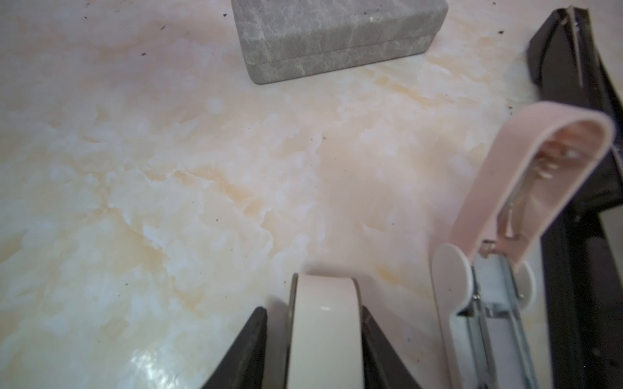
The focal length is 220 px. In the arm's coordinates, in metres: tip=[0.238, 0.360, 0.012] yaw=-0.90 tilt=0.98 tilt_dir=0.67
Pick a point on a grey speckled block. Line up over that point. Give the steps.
Grey speckled block: pixel (337, 33)
Spot straight below the gripper: (307, 319)
Gap right in the image ≈ 0.021 m
Gap up in the image ≈ 0.167 m
Image right, in the arm's axes = (cos(yaw), sin(yaw)) = (cos(-0.90), sin(-0.90)) = (0.622, -0.783)
Image up, in the arm's axes = (-sin(yaw), cos(yaw)) = (0.783, 0.622)
Move = gap right × image right + gap up × image up = 0.021 × (0.622, -0.783) + 0.167 × (0.783, 0.622) = (0.144, 0.087) m
New position = tip + move = (0.238, 0.360) + (0.144, 0.087) = (0.382, 0.447) m
Distance to move = √(0.144² + 0.087²) = 0.168 m
Already lined up (within 0.02 m)? 0.168 ≥ 0.02, so no
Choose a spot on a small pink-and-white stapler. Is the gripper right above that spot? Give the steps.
Small pink-and-white stapler: pixel (489, 303)
Spot straight below the gripper: (307, 319)
Gap right in the image ≈ 0.073 m
Gap up in the image ≈ 0.005 m
Image right, in the arm's axes = (cos(yaw), sin(yaw)) = (cos(-0.90), sin(-0.90)) = (0.622, -0.783)
Image up, in the arm's axes = (-sin(yaw), cos(yaw)) = (0.783, 0.622)
Move = gap right × image right + gap up × image up = 0.073 × (0.622, -0.783) + 0.005 × (0.783, 0.622) = (0.049, -0.054) m
New position = tip + move = (0.238, 0.360) + (0.049, -0.054) = (0.287, 0.306) m
Distance to move = √(0.049² + (-0.054)²) = 0.073 m
Lined up (within 0.02 m)? 0.073 ≥ 0.02, so no
